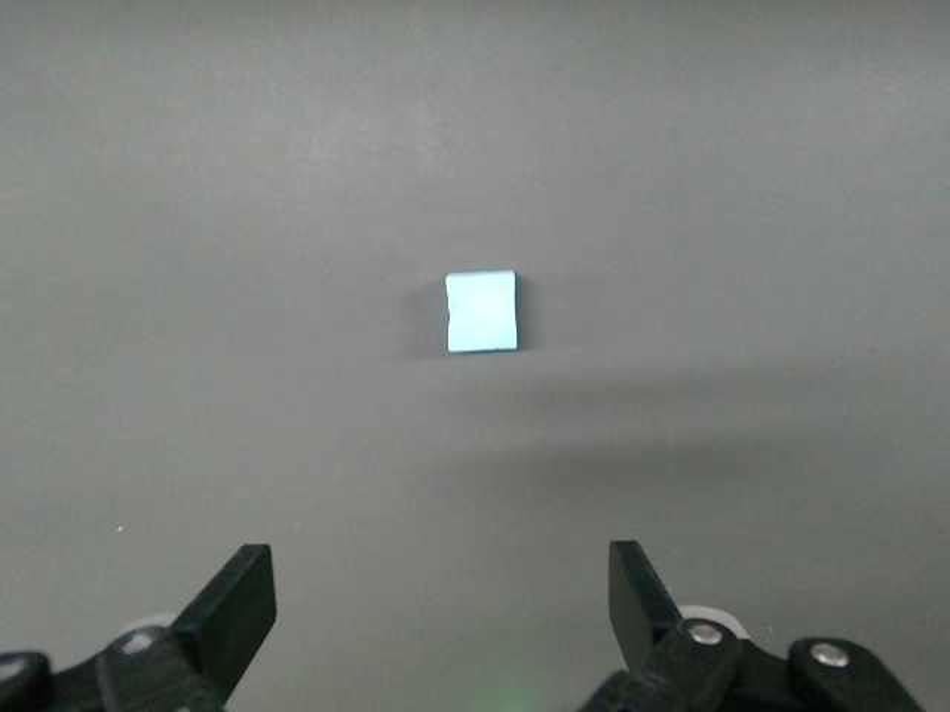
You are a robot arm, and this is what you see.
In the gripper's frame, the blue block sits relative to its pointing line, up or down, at 6.5cm up.
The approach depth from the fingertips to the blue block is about 32.4cm.
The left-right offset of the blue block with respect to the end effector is 1.3cm right.
